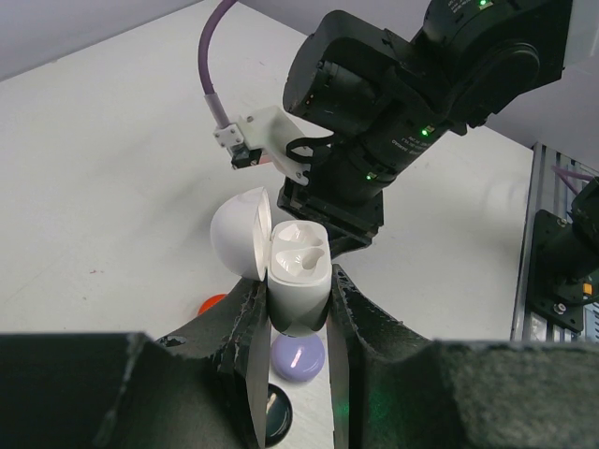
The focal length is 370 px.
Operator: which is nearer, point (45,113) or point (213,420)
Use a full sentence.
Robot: Point (45,113) and point (213,420) differ in depth, and the closer of them is point (213,420).
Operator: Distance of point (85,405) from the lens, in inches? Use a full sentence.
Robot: From the lens, point (85,405) is about 1.2 inches away.
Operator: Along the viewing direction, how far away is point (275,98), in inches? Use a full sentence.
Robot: The range from the camera to point (275,98) is 23.0 inches.
